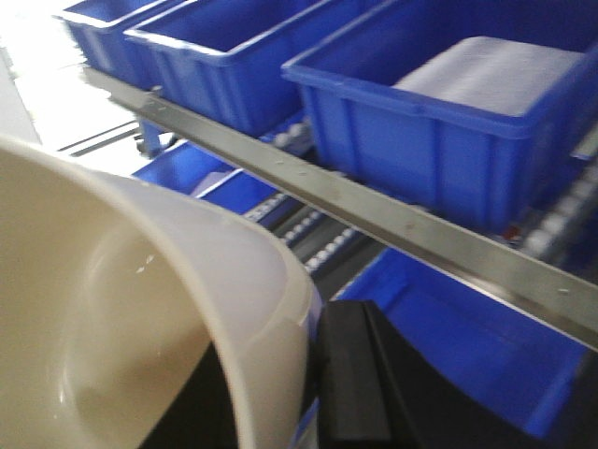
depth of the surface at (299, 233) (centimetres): 148.9
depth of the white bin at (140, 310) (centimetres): 16.6
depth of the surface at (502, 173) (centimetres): 53.3
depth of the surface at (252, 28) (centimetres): 116.4
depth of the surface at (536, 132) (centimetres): 50.0
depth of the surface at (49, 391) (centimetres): 16.4
